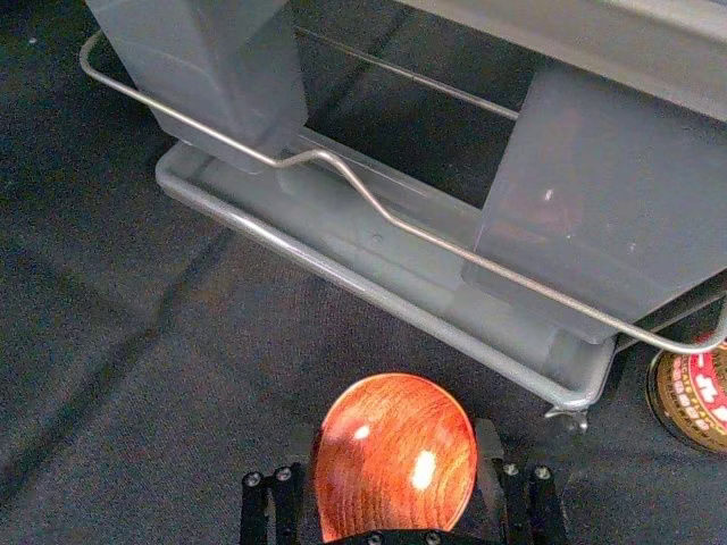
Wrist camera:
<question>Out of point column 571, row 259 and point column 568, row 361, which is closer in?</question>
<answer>point column 571, row 259</answer>
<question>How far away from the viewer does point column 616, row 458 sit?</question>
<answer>18.6 cm</answer>
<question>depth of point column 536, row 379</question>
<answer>18.1 cm</answer>
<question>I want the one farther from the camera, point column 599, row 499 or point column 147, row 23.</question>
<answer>point column 599, row 499</answer>
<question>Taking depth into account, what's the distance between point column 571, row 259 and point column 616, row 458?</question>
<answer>10.8 cm</answer>
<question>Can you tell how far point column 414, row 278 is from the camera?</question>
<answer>20.9 cm</answer>
